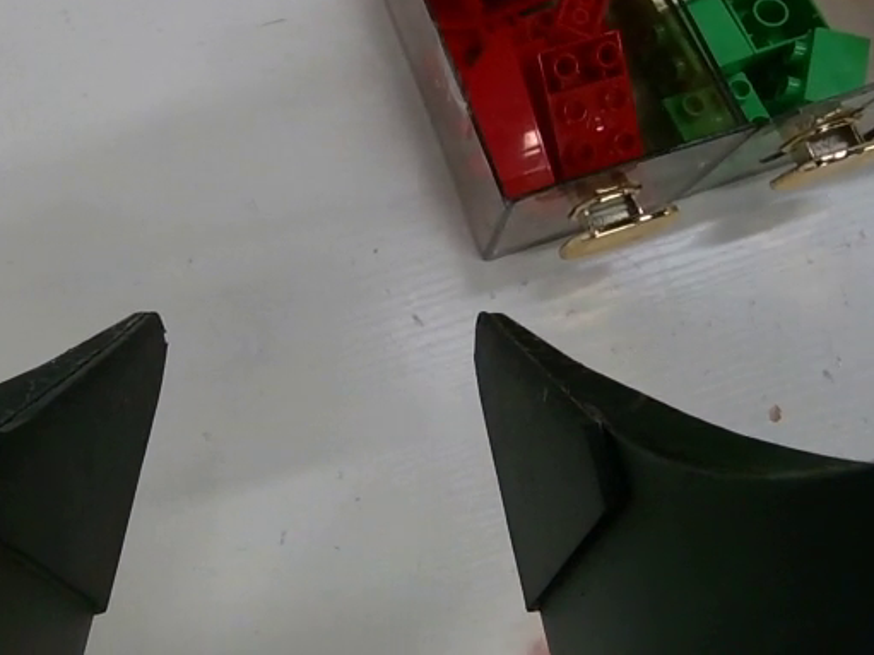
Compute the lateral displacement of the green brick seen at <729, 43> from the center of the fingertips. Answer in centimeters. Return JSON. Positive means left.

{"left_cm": -14.8}

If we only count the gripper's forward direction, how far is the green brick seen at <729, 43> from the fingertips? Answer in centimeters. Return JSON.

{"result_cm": 13.0}

